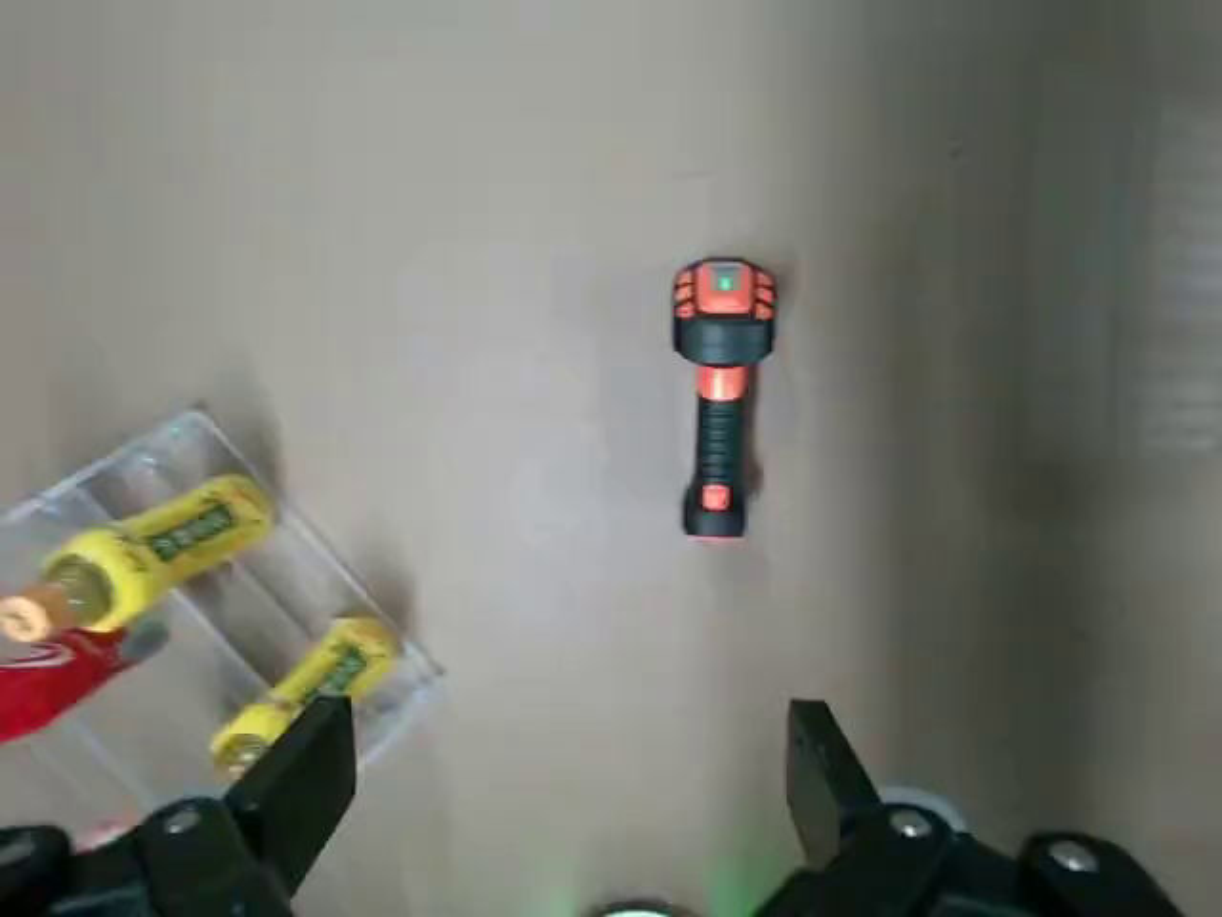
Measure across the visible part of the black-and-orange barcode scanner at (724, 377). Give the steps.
Actual size ≈ 19.3 cm
Opposite edges: (724, 258), (724, 537)
Apparent size = 537 − 258 = 279 px
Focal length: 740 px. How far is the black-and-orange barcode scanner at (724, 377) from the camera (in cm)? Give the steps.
Depth = focal length × actual size / apparent size = 740 × 19.3 / 279 = 51.2 cm
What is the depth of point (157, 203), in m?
0.58
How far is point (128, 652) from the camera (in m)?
0.54
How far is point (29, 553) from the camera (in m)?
0.66
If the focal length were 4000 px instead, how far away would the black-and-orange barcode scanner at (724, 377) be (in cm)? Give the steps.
Depth = focal length × actual size / apparent size = 4000 × 19.3 / 279 = 276.7 cm
